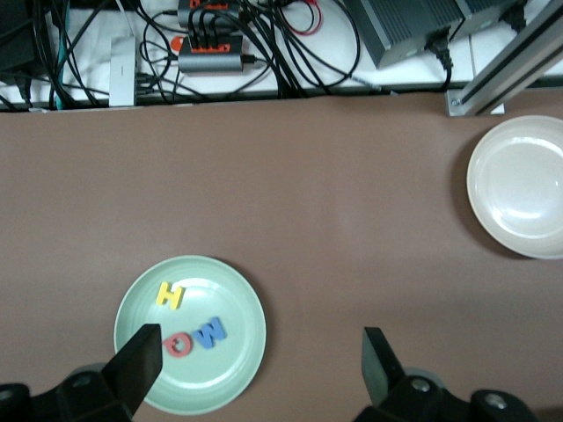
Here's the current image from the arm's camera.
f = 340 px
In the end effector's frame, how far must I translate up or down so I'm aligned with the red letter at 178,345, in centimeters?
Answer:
Down 14.1 centimeters.
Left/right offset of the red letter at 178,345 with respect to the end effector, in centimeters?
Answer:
Left 13.4 centimeters.
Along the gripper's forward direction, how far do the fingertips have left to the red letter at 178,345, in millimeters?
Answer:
About 283 millimeters.
